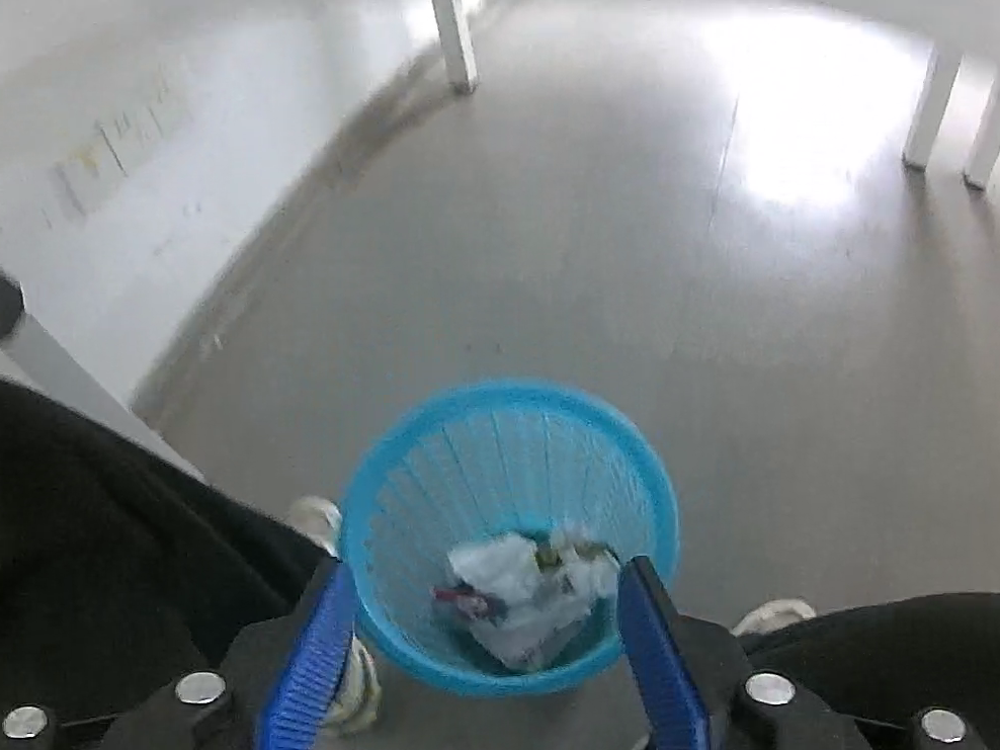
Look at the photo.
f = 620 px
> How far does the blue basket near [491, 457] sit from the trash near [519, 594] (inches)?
5.7 inches
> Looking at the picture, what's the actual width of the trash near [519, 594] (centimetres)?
15.7 centimetres
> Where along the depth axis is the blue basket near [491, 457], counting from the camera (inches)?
24.0 inches
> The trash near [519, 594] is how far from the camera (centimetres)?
62.3 centimetres
